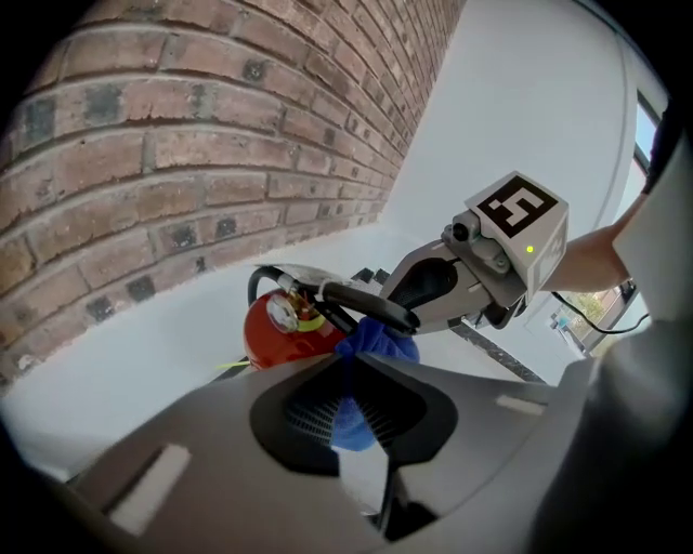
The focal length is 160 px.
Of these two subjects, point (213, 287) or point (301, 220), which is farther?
point (301, 220)

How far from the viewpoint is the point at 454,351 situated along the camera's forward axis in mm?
751

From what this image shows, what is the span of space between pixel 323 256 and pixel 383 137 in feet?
1.556

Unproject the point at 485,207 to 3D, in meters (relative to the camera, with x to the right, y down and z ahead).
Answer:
(0.126, -0.059, 0.112)

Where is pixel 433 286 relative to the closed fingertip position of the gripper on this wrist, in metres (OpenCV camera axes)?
(0.092, -0.040, 0.059)

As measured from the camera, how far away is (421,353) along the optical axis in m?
0.692

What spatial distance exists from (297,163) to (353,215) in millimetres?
364

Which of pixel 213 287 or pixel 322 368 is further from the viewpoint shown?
pixel 213 287

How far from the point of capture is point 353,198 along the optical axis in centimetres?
54.7

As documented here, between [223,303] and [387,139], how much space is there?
71.0cm

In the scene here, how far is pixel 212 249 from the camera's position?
239 millimetres

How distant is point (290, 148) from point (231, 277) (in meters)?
0.278

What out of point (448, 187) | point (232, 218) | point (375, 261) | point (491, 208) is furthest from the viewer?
point (375, 261)

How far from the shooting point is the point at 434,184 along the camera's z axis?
0.692 m

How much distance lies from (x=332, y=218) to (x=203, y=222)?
377 millimetres

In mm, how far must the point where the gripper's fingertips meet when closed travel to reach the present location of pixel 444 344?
913

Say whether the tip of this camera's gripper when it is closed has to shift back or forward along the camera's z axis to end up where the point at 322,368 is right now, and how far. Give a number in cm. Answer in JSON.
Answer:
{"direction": "back", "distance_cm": 2.7}

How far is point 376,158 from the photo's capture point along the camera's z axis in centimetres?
50.5

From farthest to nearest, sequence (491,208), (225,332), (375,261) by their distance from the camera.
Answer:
(375,261), (225,332), (491,208)

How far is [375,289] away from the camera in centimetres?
97.3

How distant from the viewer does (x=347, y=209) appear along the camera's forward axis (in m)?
0.552

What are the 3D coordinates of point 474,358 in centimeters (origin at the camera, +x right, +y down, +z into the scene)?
(76.7, 49.8, 74.3)

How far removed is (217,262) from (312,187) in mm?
266

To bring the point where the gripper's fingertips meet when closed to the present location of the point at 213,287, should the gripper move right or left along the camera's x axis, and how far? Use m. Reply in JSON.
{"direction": "left", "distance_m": 0.261}

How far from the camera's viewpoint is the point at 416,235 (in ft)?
2.712

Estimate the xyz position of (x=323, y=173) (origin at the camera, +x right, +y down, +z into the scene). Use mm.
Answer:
(-50, -245, 361)
